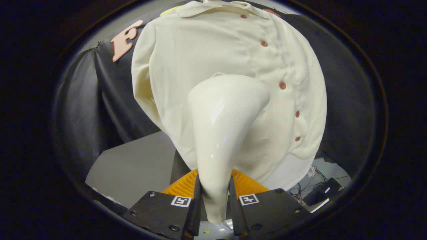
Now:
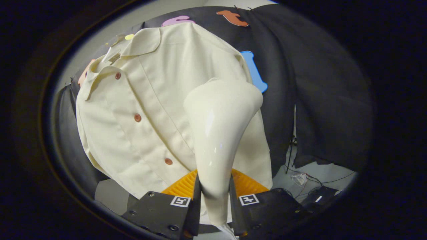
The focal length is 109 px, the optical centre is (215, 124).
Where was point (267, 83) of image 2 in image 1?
hidden
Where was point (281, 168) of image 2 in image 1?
hidden
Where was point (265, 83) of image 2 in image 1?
hidden
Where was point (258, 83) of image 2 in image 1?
hidden
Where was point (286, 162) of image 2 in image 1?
hidden
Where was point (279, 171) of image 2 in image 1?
hidden
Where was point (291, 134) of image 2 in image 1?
hidden
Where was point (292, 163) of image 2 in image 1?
hidden
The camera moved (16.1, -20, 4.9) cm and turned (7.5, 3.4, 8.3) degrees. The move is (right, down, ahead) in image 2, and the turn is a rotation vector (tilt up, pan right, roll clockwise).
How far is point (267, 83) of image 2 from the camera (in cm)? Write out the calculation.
Match in image 1: hidden, so can't triangulate
Depth by eye ~ 57.8 cm
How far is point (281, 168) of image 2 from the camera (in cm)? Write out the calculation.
Match in image 1: hidden, so can't triangulate
Depth by eye ~ 97.4 cm
